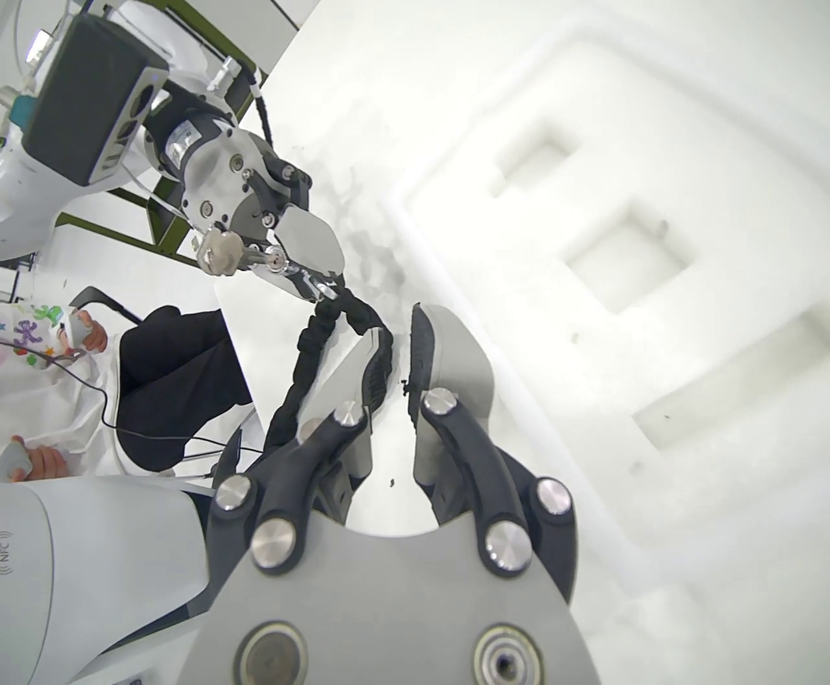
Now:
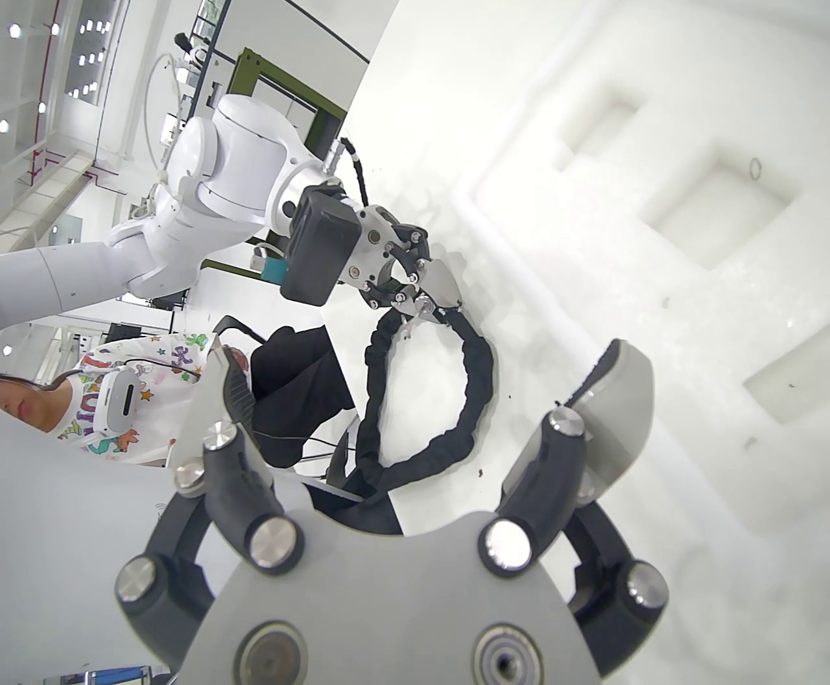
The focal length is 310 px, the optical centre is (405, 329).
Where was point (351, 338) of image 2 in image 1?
[254, 331]
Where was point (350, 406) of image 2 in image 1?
[246, 401]
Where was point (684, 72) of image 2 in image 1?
[613, 128]
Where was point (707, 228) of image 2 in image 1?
[614, 275]
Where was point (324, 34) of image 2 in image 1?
out of view
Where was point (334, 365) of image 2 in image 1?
[230, 355]
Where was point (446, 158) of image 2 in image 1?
[378, 154]
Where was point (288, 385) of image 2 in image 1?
[169, 377]
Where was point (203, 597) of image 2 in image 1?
on the gripper
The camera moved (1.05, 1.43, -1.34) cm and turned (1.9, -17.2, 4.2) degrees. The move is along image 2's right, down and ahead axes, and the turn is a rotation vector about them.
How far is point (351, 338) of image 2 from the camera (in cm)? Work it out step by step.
Match in image 1: (254, 331)
Lens distortion: small
With the camera's turn undone = (254, 331) rotated by (-1.9, 17.2, -4.2) degrees = (358, 348)
Parallax in y = 348 − 338 = 10 px
Pixels from centre = 348 − 329 = 19 px
Depth = (focal length × move down − pixels from centre × move ahead) / parallax = (310 × 1.43 − 19 × (-1.34)) / 10 = (443.3 − (-25.46)) / 10 = 468.76 / 10 = 46.9 cm
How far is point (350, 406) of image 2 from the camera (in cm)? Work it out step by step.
Match in image 1: (246, 401)
Lens distortion: small
With the camera's turn undone = (246, 401) rotated by (-1.9, 17.2, -4.2) degrees = (355, 412)
Parallax in y = 412 − 406 = 6 px, too small to triangulate
Estimated depth ≈ 78.0 cm
